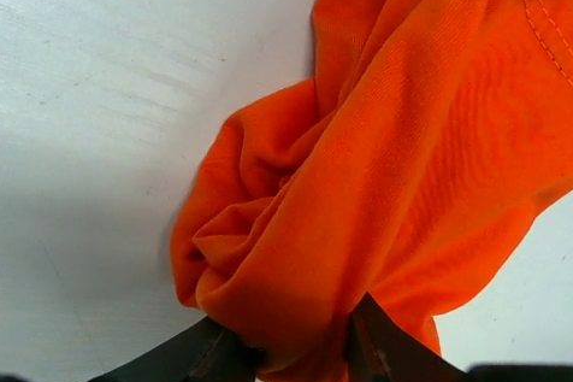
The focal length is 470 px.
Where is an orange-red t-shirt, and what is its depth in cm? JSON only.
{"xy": [419, 152], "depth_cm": 11.9}
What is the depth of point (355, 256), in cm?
11.8
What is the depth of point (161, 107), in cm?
13.0
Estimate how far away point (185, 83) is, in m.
0.132
